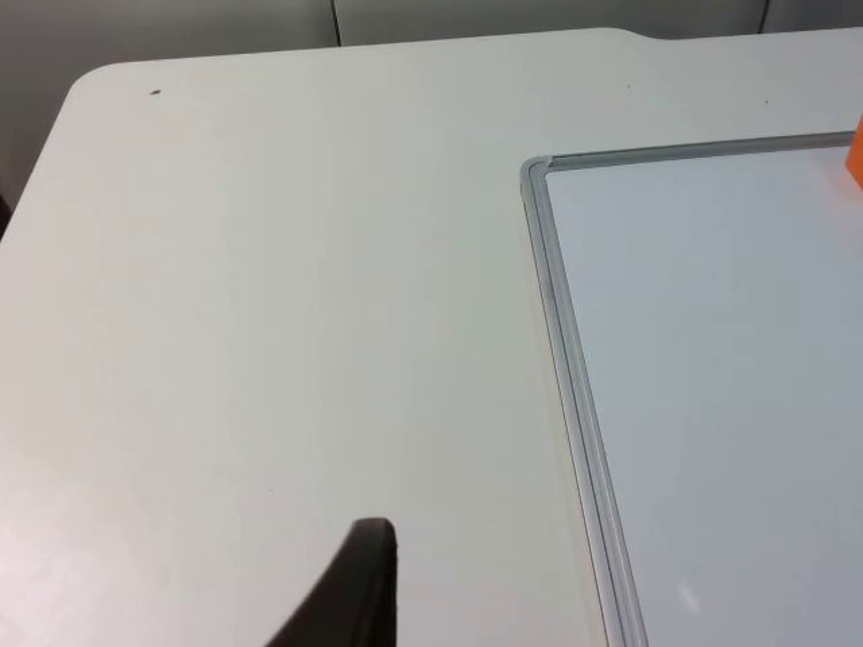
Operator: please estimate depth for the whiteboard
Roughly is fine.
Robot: 20 in.
